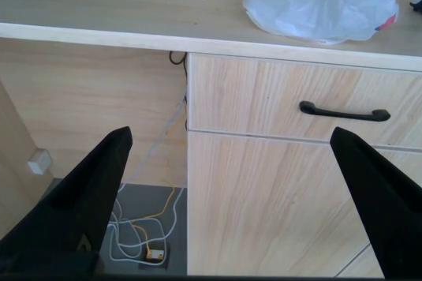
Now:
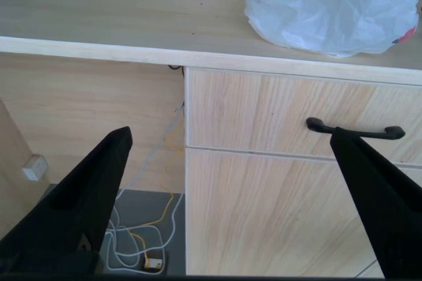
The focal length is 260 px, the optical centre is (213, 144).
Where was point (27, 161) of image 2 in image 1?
[32, 155]
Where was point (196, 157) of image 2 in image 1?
[197, 140]
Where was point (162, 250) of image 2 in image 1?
[163, 241]
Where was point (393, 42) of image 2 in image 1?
[376, 29]
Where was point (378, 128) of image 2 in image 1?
[365, 111]
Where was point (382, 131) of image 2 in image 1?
[370, 113]
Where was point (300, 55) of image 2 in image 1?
[293, 42]
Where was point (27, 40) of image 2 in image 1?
[44, 29]
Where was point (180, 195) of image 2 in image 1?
[181, 189]
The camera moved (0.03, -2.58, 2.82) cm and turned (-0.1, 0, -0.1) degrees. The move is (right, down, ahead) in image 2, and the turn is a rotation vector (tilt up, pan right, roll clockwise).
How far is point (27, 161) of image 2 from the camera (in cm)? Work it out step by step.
Match in image 1: (32, 155)
Lens distortion: small
With the camera's turn undone = (32, 155) rotated by (0.1, 0, 0.1) degrees = (32, 154)
Parallax in y = 154 - 161 = -7 px, too small to triangulate
Depth by eye ≈ 107.5 cm
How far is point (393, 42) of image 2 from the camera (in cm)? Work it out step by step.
Match in image 1: (376, 29)
Lens distortion: small
With the camera's turn undone = (376, 29) rotated by (0.1, 0, 0.1) degrees = (376, 29)
Parallax in x = 376 - 393 = -17 px
Pixels from centre = 376 - 213 = 163 px
Depth = (focal length * move right - pixels from centre * move ahead) / parallax = (260 * 0.03 - 163 * 2.82) / (-17) = (7.8 - 459.66) / (-17) = -451.86 / (-17) = 26.6 cm
